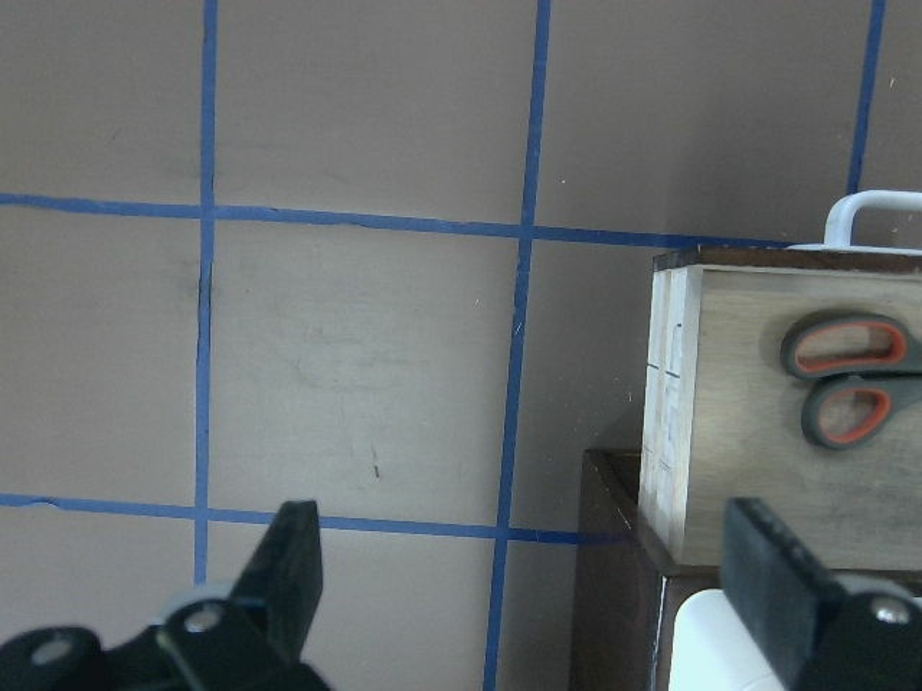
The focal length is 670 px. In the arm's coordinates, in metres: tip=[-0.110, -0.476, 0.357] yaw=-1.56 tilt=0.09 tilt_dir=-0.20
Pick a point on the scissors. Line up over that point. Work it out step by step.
Scissors: at (862, 356)
Spot straight below the gripper: (490, 338)
Offset right in the image ≈ 0.216 m
Offset up in the image ≈ -0.001 m
Image right, in the arm's axes = (cos(yaw), sin(yaw)) = (cos(-1.56), sin(-1.56)) = (0.011, -1.000)
Image up, in the arm's axes = (-sin(yaw), cos(yaw)) = (1.000, 0.011)
Move = offset right × image right + offset up × image up = 0.216 × (0.011, -1.000) + (-0.001) × (1.000, 0.011) = (0.001, -0.216) m
New position = tip + move = (-0.110, -0.476) + (0.001, -0.216) = (-0.109, -0.692) m
Length of the move = √(0.001² + (-0.216)²) = 0.216 m
Lined up before moving (within 0.02 m)? 0.216 ≥ 0.02, so no
